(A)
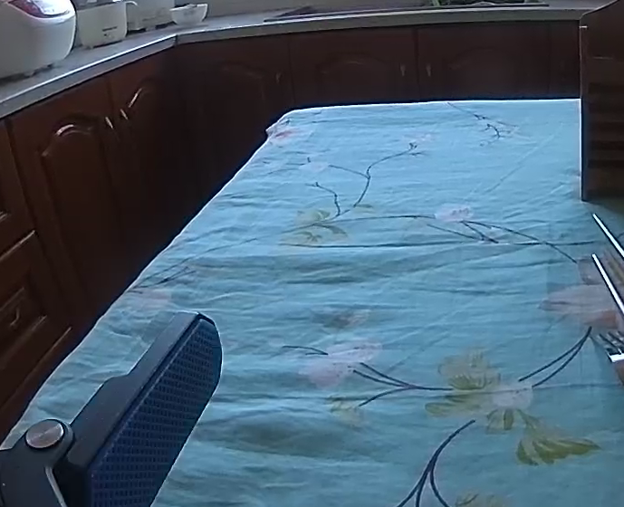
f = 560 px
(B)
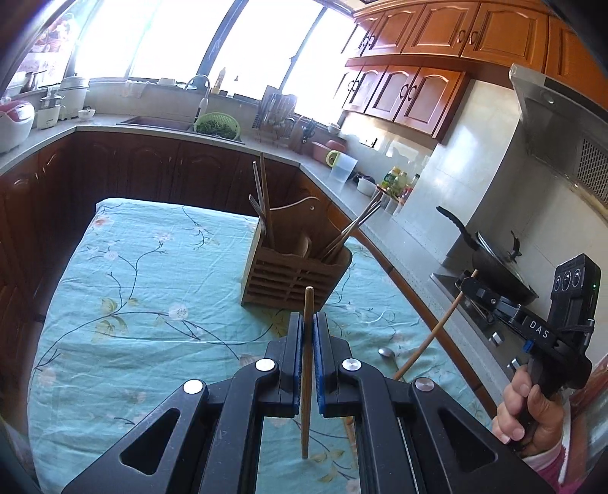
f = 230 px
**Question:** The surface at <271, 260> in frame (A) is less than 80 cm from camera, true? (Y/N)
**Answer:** Y.

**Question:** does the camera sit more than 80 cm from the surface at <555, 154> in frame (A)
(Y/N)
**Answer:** N.

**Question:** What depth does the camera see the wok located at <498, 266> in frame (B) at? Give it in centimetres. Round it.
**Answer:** Approximately 55 cm.

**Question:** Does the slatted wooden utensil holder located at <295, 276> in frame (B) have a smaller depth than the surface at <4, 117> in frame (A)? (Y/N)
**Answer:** Y.

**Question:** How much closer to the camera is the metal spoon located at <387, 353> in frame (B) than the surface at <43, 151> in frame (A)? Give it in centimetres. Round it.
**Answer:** 74 cm.

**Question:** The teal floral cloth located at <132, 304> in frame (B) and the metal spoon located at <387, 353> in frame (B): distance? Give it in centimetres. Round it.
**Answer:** Approximately 47 cm.

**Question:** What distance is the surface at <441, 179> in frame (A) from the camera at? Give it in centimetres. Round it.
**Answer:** Approximately 51 cm.

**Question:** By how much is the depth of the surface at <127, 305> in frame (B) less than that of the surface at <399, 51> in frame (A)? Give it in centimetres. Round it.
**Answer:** 118 cm.

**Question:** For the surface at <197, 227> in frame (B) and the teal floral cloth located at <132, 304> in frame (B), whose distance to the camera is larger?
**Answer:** The surface at <197, 227> in frame (B).

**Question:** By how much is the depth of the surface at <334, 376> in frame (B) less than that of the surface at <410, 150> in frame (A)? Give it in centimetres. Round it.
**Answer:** 52 cm.

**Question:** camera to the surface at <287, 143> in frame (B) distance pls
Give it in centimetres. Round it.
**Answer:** Approximately 170 cm.

